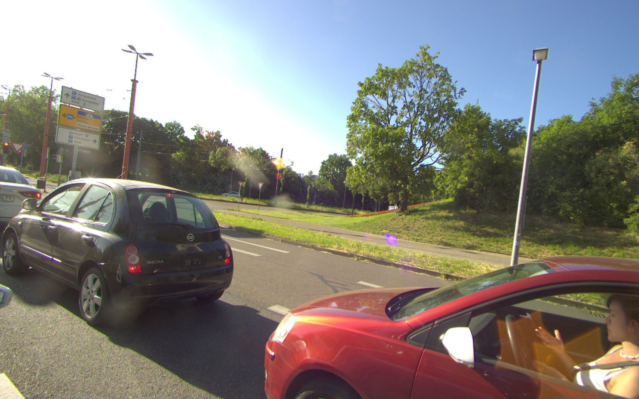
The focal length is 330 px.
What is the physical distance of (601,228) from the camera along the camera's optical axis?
16.2 m

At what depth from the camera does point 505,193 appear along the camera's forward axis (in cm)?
1918

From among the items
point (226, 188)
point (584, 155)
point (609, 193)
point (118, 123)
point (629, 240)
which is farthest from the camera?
point (226, 188)

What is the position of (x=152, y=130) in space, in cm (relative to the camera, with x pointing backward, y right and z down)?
(-6474, -3313, -1476)

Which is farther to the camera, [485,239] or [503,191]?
[503,191]

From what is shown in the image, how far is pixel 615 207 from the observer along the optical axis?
15.9 meters

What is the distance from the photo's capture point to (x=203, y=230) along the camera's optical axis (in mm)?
4164

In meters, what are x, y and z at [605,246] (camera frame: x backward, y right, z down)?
(-14.55, 12.62, 1.64)

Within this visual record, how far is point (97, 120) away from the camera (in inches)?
816

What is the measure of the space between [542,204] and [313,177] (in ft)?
121

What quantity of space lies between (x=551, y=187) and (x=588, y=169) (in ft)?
6.03

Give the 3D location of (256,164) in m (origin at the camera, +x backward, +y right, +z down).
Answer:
(-48.11, -9.40, -6.20)

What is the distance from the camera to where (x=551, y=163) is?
62.4 feet

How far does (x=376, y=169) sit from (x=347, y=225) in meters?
6.03

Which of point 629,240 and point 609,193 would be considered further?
point 609,193

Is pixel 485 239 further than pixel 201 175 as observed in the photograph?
No

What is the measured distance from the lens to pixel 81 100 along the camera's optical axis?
2000 cm

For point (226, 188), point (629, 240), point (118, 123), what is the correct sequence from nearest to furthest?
point (629, 240)
point (118, 123)
point (226, 188)

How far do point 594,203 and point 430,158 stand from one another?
11.1 meters

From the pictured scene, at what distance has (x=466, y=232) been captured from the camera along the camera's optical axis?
59.3 ft

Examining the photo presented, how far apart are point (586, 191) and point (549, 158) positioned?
104 inches

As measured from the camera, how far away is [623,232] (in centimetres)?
1557

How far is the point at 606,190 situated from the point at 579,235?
2909 millimetres
